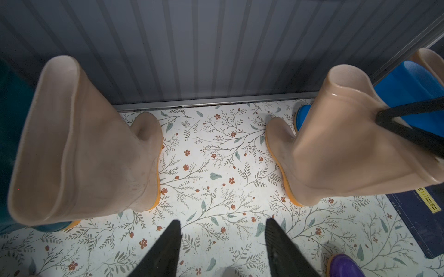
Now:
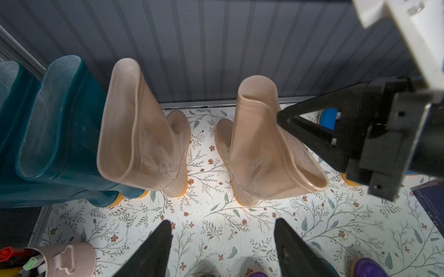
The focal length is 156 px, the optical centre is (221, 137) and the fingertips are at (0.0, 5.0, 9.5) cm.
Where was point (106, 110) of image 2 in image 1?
[28, 126]
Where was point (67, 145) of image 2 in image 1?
out of view
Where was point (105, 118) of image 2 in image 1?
[25, 137]
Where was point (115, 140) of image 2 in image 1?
[43, 164]
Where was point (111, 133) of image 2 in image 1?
[37, 155]
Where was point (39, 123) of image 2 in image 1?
out of view
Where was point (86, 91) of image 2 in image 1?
[6, 99]
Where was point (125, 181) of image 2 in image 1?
[56, 220]
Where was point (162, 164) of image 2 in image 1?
[120, 178]
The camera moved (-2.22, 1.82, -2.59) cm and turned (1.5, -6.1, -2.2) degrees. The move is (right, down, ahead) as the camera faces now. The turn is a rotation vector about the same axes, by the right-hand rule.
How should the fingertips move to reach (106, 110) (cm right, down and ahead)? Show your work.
Match in image 1: (28, 126)
Lens distortion: small
Corrected for the turn = (28, 126) rotated by (-1.5, 6.1, 2.2) degrees = (66, 125)
Parallax in x = 66 - 106 = -40 px
Pixels from centre = 66 - 221 = -155 px
Depth = (focal length * move right - pixels from centre * move ahead) / parallax = (156 * (-2.22) - (-155) * (-2.59)) / (-40) = (-346.32 - 401.45) / (-40) = -747.77 / (-40) = 18.7 cm
Right of the camera ≈ -13.9 cm
Down from the camera ≈ -3.1 cm
Offset = (right, down, depth) - fingertips = (-13.9, -3.1, 18.7) - (0.0, 5.0, 9.5) = (-13.9, -8.1, 9.2) cm
Between the fingers? no
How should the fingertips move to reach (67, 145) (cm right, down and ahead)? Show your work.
Match in image 1: out of view, so can't triangulate
Depth by eye ≈ 17.6 cm
Right of the camera ≈ -17.5 cm
Down from the camera ≈ 0.8 cm
Offset = (right, down, depth) - fingertips = (-17.5, 0.8, 17.6) - (0.0, 5.0, 9.5) = (-17.5, -4.2, 8.1) cm
Between the fingers? no
